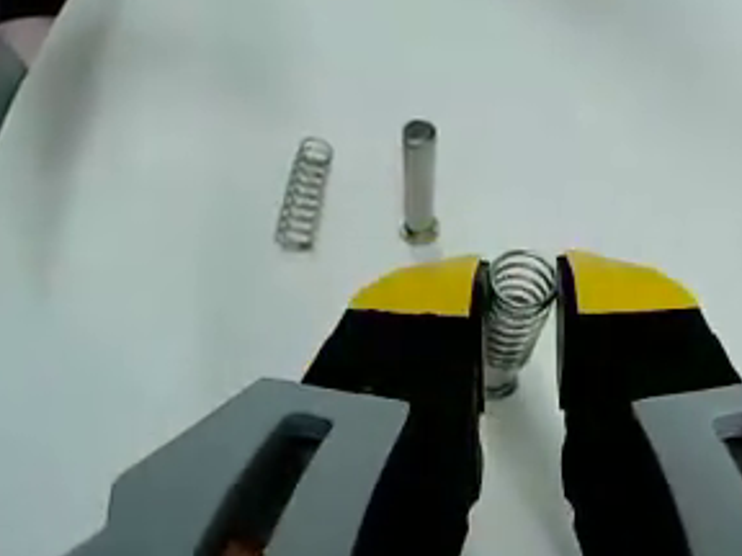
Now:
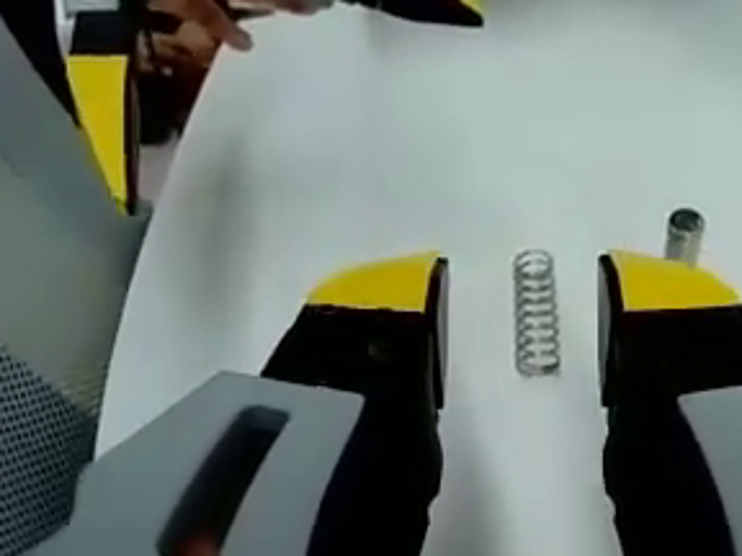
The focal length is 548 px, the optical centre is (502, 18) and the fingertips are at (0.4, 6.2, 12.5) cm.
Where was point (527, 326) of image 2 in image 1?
[292, 203]
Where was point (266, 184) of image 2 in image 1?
[128, 62]
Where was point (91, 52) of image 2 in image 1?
out of view
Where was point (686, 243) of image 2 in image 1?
[422, 152]
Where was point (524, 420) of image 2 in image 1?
[279, 291]
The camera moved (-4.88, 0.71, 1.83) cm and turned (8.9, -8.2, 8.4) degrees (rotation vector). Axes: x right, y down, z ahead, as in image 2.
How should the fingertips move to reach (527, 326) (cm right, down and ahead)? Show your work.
Same point in image 1: (292, 203)
Lens distortion: too large to triangulate
Estimated depth ≈ 17.9 cm
Right of the camera ≈ 0.9 cm
Down from the camera ≈ 11.4 cm
Offset = (right, down, depth) - fingertips = (0.9, 11.4, 17.9) - (0.4, 6.2, 12.5) = (0.5, 5.2, 5.4) cm
Between the fingers? no
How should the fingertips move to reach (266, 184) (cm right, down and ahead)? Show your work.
Same point in image 1: (128, 62)
Lens distortion: too large to triangulate
Estimated depth ≈ 27.4 cm
Right of the camera ≈ -13.1 cm
Down from the camera ≈ 9.2 cm
Offset = (right, down, depth) - fingertips = (-13.1, 9.2, 27.4) - (0.4, 6.2, 12.5) = (-13.5, 3.0, 14.9) cm
Between the fingers? no
